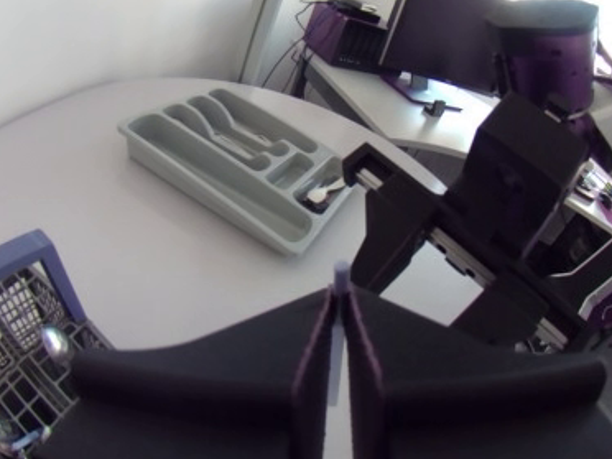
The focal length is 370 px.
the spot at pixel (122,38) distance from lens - 0.72 m
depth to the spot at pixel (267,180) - 0.58 m
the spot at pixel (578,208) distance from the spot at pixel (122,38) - 1.56 m
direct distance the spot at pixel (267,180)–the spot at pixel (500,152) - 0.48 m
